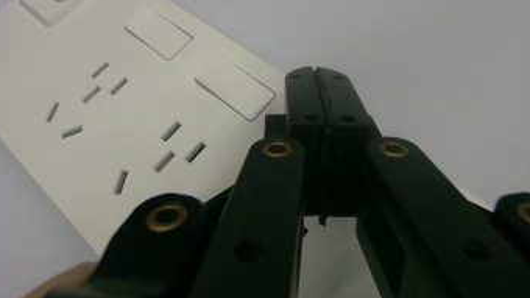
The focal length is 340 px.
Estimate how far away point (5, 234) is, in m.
0.136
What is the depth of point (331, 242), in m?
0.103
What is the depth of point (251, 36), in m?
0.166
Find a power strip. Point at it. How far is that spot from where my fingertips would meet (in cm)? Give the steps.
Where the fingertips would meet: at (320, 118), depth ≈ 11.2 cm
Power strip: at (102, 113), depth ≈ 12.6 cm
Forward = object depth − fingertip depth = 12.6 − 11.2 = 1.4 cm
Right of the fingertips ≈ -8.0 cm
Down from the fingertips ≈ -0.2 cm
Total distance = √(forward² + right² + down²) = √(1.4² + (-8.0)² + (-0.2)²) = 8.1 cm
